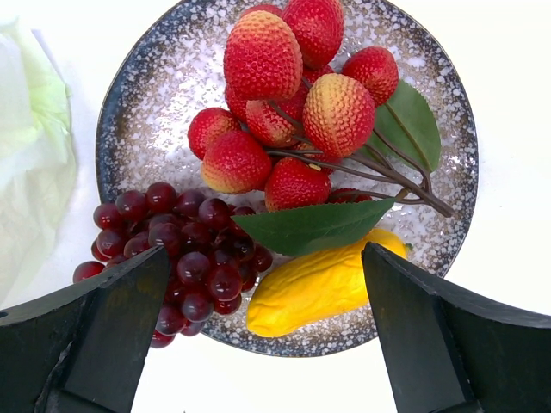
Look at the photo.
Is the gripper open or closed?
Open

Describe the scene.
A round speckled plate with a dark rim sits on a white surface, holding red lychee-like fruit with green leaves, a bunch of dark red grapes and a yellow fruit or vegetable. Something pale green and white is partly visible at the left edge. Two dark gripper fingers reach in from the bottom corners.

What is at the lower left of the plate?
A bunch of dark red grapes

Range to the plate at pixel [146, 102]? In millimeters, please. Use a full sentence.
The plate at pixel [146, 102] lies at roughly 246 mm from the camera.

